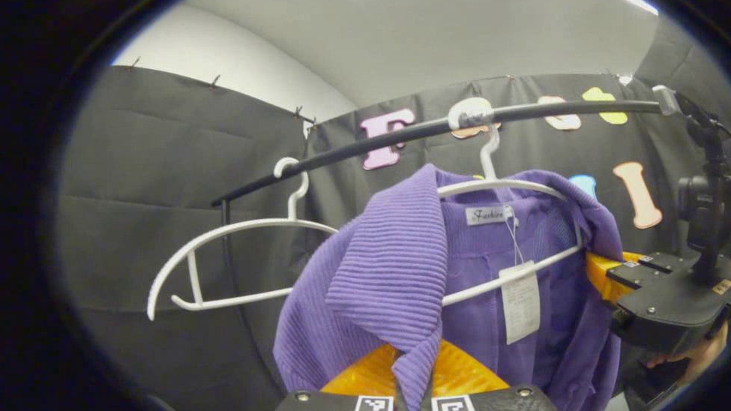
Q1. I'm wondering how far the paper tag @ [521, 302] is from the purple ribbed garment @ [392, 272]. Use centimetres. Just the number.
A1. 16.5

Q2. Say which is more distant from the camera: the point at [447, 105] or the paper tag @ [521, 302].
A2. point at [447, 105]

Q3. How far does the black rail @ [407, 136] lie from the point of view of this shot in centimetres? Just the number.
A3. 25.0

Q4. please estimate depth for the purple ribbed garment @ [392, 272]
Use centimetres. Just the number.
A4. 11.1

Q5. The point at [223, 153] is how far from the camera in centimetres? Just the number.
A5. 95.3

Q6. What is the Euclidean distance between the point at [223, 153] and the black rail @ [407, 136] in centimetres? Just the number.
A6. 101.7

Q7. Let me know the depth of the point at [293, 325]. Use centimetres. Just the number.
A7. 13.2

